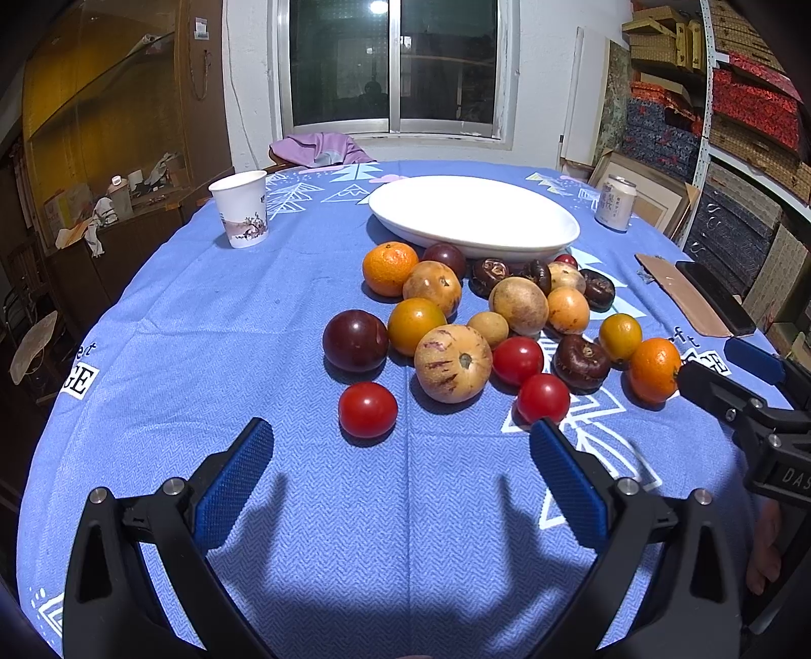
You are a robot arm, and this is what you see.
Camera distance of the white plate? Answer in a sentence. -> Measured from the camera, the white plate is 37.6 centimeters away.
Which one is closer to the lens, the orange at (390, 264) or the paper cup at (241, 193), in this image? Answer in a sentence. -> Of the orange at (390, 264) and the paper cup at (241, 193), the lower depth value goes to the orange.
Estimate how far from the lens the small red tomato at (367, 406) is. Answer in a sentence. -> The z-distance from the camera to the small red tomato at (367, 406) is 14.9 centimeters.
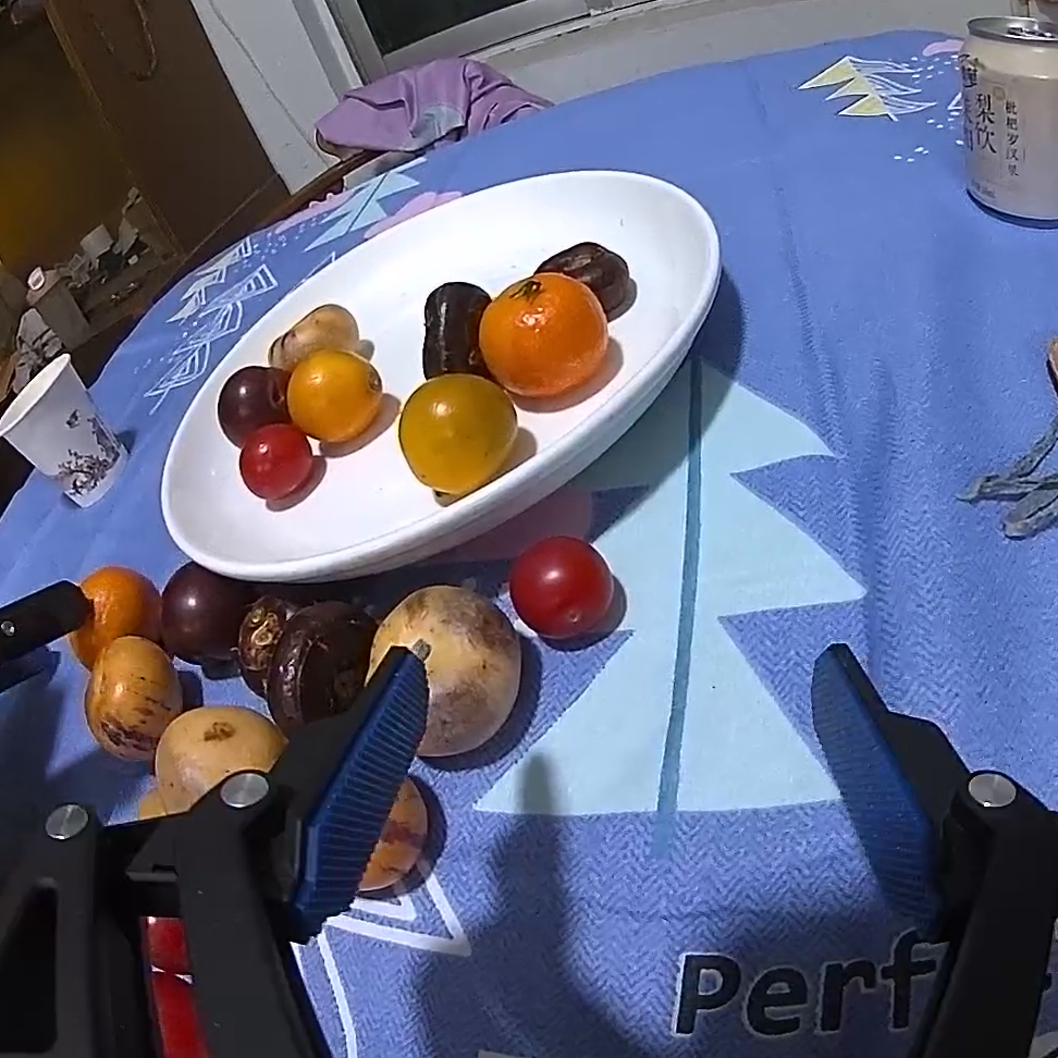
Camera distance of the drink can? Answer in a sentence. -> Measured from the camera, the drink can is 19.9 centimeters away.
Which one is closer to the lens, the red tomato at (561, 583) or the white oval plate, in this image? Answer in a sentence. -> Of the red tomato at (561, 583) and the white oval plate, the lower depth value goes to the red tomato.
